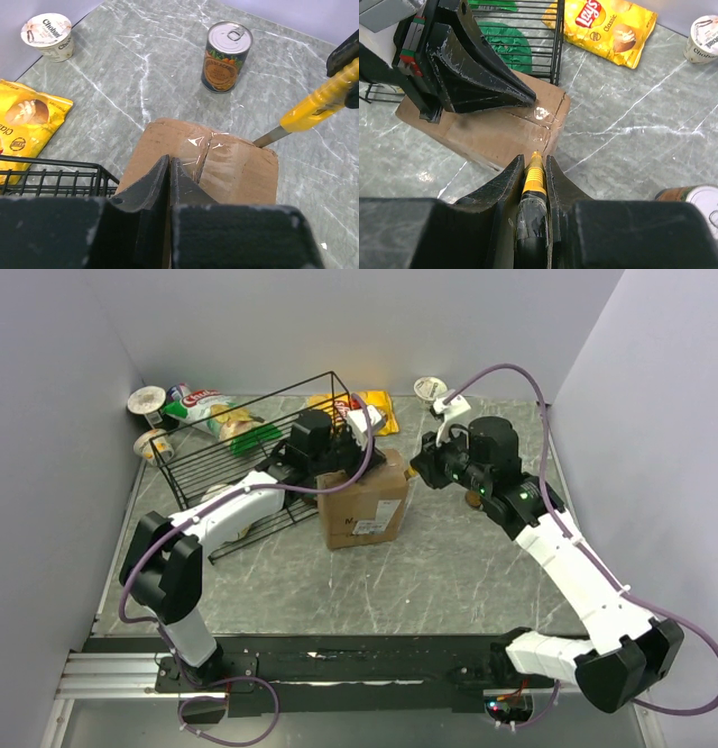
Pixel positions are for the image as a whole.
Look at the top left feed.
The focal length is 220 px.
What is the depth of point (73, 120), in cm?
40.9
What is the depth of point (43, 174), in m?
0.226
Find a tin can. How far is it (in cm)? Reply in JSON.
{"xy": [225, 56], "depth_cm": 34.7}
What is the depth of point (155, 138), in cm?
16.0
